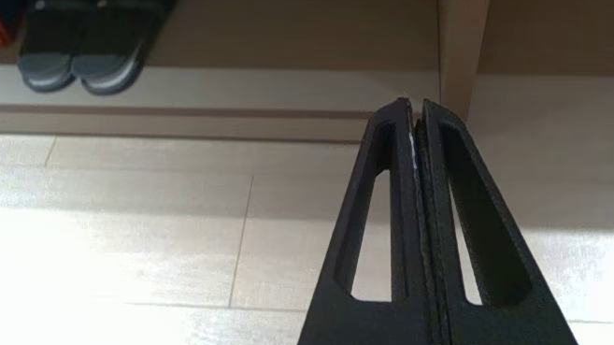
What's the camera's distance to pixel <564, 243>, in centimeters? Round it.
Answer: I'd say 76 cm.
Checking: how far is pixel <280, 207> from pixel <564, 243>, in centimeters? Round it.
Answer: Roughly 37 cm.
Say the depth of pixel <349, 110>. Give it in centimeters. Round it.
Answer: 82 cm, roughly.
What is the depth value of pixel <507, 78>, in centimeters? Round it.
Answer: Its depth is about 90 cm.
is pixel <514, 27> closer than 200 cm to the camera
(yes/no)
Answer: Yes
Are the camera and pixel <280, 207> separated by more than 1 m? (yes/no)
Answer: No
